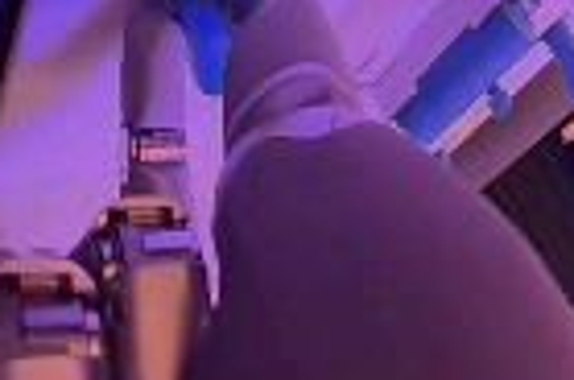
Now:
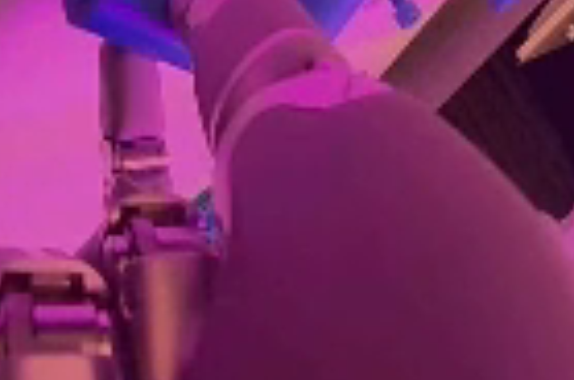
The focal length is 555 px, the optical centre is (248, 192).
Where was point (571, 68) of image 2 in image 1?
out of view
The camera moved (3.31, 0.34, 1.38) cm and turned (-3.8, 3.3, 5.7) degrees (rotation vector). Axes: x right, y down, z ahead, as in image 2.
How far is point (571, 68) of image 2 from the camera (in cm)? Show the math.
Same point in image 1: out of view, so can't triangulate
Estimated depth ≈ 233.5 cm
